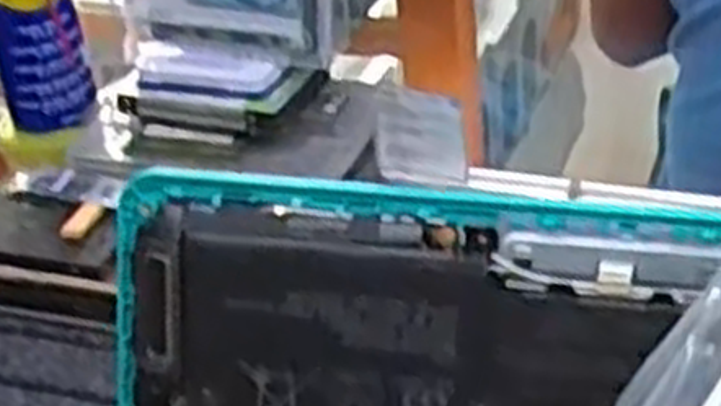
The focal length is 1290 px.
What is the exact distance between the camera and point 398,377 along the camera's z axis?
1.123 feet

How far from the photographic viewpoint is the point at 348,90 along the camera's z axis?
2.353 feet

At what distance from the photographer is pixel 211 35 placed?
28.03 inches

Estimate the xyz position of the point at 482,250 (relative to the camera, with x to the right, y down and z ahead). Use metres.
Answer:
(0.031, 0.012, 0.330)

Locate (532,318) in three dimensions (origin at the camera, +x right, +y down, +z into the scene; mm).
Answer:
(44, 29, 324)

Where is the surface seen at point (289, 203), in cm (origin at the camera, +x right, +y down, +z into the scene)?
(-1.9, 0.0, 34.8)

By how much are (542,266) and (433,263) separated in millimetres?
28

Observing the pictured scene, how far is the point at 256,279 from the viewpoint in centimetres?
34.7

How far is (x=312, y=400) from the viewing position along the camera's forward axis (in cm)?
34.9

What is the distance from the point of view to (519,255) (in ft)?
1.081

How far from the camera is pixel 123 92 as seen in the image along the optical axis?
2.366 feet

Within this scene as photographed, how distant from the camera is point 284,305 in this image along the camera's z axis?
0.347 m

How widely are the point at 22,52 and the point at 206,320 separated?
417 millimetres

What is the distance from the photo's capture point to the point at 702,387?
0.215m
